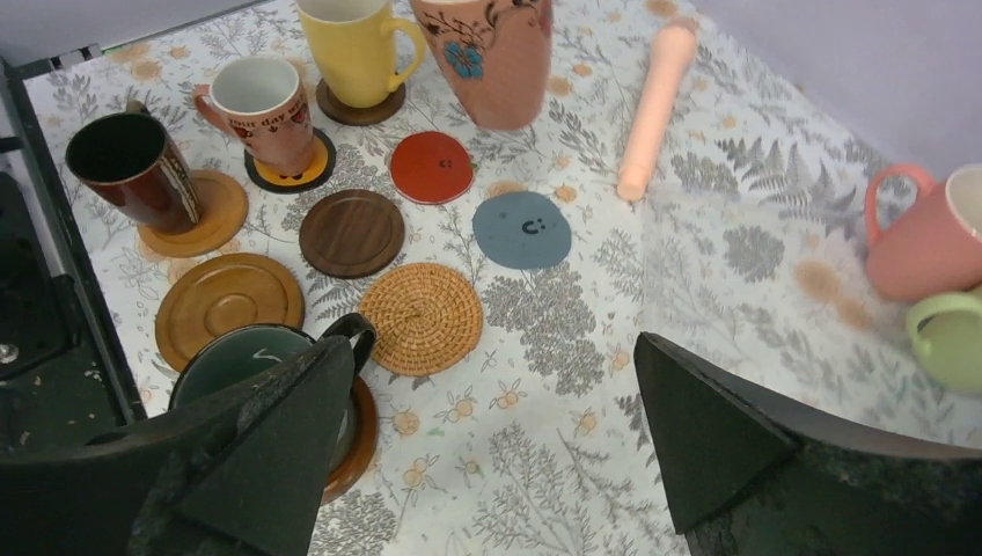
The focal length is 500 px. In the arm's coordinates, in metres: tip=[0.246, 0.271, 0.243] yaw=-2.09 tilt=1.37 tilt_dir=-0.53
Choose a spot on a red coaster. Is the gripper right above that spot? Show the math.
Red coaster: at (431, 168)
Spot straight below the gripper: (481, 468)
Offset right in the picture ≈ -0.052 m
Offset up in the picture ≈ 0.268 m
Picture right, in the arm's axes = (cos(yaw), sin(yaw)) = (cos(-2.09), sin(-2.09)) = (-0.496, -0.868)
Picture up, in the arm's axes = (-sin(yaw), cos(yaw)) = (0.868, -0.496)
Move = offset right × picture right + offset up × picture up = -0.052 × (-0.496, -0.868) + 0.268 × (0.868, -0.496) = (0.258, -0.088) m
New position = tip + move = (0.246, 0.271) + (0.258, -0.088) = (0.504, 0.183) m
Distance to move = √(0.258² + (-0.088)²) = 0.273 m
Lined up (within 0.02 m)? 0.273 ≥ 0.02, so no
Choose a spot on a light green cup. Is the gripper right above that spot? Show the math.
Light green cup: at (946, 315)
Spot straight below the gripper: (481, 468)
Offset right in the picture ≈ 0.349 m
Offset up in the picture ≈ 0.104 m
Picture right, in the arm's axes = (cos(yaw), sin(yaw)) = (cos(-2.09), sin(-2.09)) = (-0.496, -0.868)
Picture up, in the arm's axes = (-sin(yaw), cos(yaw)) = (0.868, -0.496)
Move = offset right × picture right + offset up × picture up = 0.349 × (-0.496, -0.868) + 0.104 × (0.868, -0.496) = (-0.083, -0.355) m
New position = tip + move = (0.246, 0.271) + (-0.083, -0.355) = (0.163, -0.084) m
Distance to move = √((-0.083)² + (-0.355)²) = 0.365 m
Lined up (within 0.02 m)? 0.365 ≥ 0.02, so no
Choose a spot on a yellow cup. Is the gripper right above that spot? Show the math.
Yellow cup: at (349, 26)
Spot straight below the gripper: (481, 468)
Offset right in the picture ≈ -0.115 m
Offset up in the picture ≈ 0.325 m
Picture right, in the arm's axes = (cos(yaw), sin(yaw)) = (cos(-2.09), sin(-2.09)) = (-0.496, -0.868)
Picture up, in the arm's axes = (-sin(yaw), cos(yaw)) = (0.868, -0.496)
Move = offset right × picture right + offset up × picture up = -0.115 × (-0.496, -0.868) + 0.325 × (0.868, -0.496) = (0.339, -0.061) m
New position = tip + move = (0.246, 0.271) + (0.339, -0.061) = (0.585, 0.210) m
Distance to move = √(0.339² + (-0.061)²) = 0.344 m
Lined up (within 0.02 m)? 0.344 ≥ 0.02, so no
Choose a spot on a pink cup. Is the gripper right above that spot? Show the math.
Pink cup: at (925, 251)
Spot straight below the gripper: (481, 468)
Offset right in the picture ≈ 0.343 m
Offset up in the picture ≈ 0.152 m
Picture right, in the arm's axes = (cos(yaw), sin(yaw)) = (cos(-2.09), sin(-2.09)) = (-0.496, -0.868)
Picture up, in the arm's axes = (-sin(yaw), cos(yaw)) = (0.868, -0.496)
Move = offset right × picture right + offset up × picture up = 0.343 × (-0.496, -0.868) + 0.152 × (0.868, -0.496) = (-0.038, -0.373) m
New position = tip + move = (0.246, 0.271) + (-0.038, -0.373) = (0.208, -0.102) m
Distance to move = √((-0.038)² + (-0.373)²) = 0.375 m
Lined up (within 0.02 m)? 0.375 ≥ 0.02, so no
